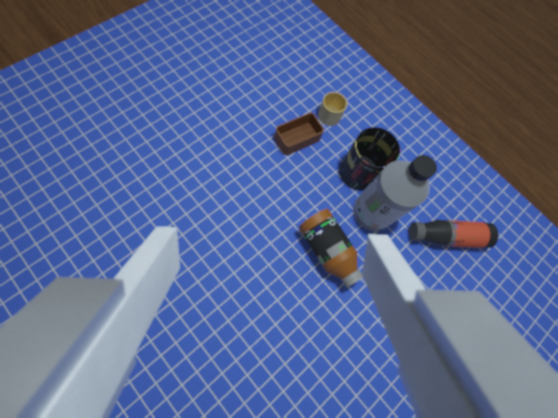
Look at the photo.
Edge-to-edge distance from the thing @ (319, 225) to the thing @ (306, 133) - 0.124 m
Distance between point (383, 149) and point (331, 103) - 0.139 m
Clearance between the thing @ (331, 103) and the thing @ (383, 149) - 0.066 m
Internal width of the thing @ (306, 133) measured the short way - 0.040 m
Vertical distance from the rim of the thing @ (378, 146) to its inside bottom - 0.086 m
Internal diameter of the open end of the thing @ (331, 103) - 0.039 m
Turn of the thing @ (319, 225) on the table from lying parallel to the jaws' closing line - 57°
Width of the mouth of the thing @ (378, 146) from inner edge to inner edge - 0.068 m
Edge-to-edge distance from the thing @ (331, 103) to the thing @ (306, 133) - 0.018 m
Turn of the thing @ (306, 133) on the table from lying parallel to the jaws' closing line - 31°
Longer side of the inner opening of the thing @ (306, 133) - 0.072 m
